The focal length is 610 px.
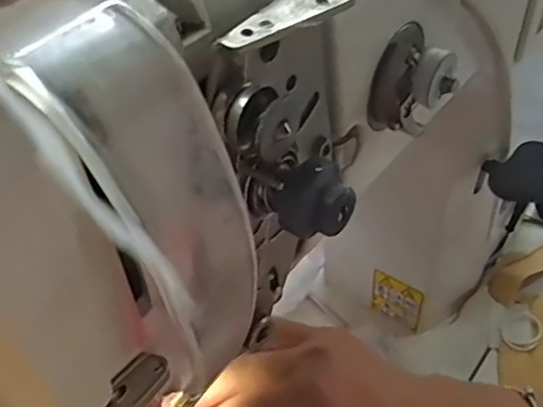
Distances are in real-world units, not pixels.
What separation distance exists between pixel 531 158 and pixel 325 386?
22.8 centimetres

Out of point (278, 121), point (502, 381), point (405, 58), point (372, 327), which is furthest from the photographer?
point (372, 327)

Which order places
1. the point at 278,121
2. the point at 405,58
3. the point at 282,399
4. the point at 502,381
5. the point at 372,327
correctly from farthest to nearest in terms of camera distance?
the point at 372,327
the point at 502,381
the point at 282,399
the point at 405,58
the point at 278,121

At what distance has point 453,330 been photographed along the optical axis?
1.751ft

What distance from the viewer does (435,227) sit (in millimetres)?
446

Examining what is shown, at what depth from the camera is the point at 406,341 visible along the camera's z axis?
528 millimetres

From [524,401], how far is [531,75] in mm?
423

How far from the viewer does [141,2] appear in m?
0.141

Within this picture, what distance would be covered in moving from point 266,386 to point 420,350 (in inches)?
10.60

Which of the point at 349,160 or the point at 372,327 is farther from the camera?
the point at 372,327

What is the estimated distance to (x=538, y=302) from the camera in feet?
1.781

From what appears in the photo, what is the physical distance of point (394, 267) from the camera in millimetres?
506

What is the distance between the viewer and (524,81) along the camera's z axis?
0.656m

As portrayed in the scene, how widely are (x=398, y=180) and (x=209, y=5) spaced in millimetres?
305

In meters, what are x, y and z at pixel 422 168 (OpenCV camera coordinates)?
(0.101, -0.024, 0.403)

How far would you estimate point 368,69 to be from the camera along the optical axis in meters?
0.208

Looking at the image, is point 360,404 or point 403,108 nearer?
point 403,108

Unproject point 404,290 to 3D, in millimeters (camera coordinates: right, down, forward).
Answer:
(115, 75, 515)

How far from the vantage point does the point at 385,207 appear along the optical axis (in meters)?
0.464

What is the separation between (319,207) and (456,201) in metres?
0.298

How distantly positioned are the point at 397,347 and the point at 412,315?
0.031m

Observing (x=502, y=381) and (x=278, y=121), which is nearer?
(x=278, y=121)

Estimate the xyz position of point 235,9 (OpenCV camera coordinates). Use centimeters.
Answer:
(-0.8, -4.7, 15.3)
